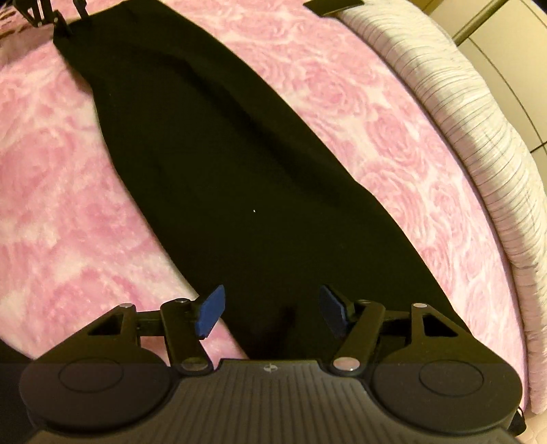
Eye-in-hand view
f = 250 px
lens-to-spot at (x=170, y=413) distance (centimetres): 3.9
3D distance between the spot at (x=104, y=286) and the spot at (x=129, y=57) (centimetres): 25.4
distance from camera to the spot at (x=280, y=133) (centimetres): 23.5
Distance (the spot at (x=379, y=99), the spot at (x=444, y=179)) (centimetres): 18.0
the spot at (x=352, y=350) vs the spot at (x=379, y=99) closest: spot at (x=352, y=350)
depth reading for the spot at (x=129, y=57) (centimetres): 20.7
